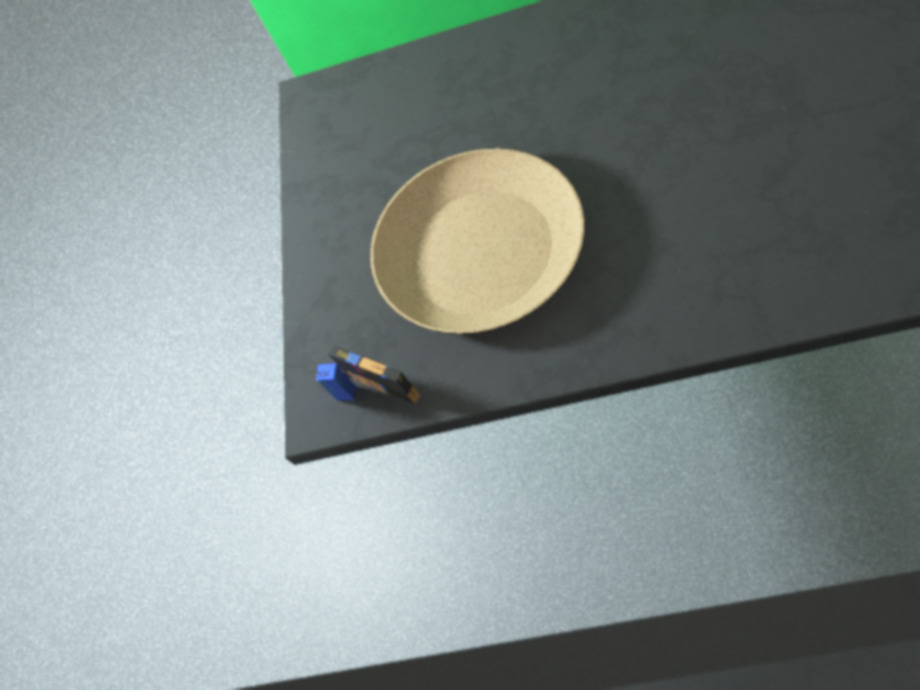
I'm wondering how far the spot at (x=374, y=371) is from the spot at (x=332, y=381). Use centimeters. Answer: 5.4
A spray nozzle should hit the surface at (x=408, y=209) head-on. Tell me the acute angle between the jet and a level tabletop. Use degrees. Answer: 53
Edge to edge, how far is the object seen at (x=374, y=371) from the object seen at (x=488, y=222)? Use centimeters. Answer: 6.7
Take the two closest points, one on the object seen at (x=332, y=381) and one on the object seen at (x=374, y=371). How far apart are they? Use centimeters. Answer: 0.5
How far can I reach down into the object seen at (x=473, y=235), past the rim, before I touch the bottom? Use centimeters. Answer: 3.2
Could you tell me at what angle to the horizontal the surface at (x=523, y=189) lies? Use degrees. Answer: 28
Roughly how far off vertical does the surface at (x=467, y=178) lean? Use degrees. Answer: 58
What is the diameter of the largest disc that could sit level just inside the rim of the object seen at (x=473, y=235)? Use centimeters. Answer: 25.3
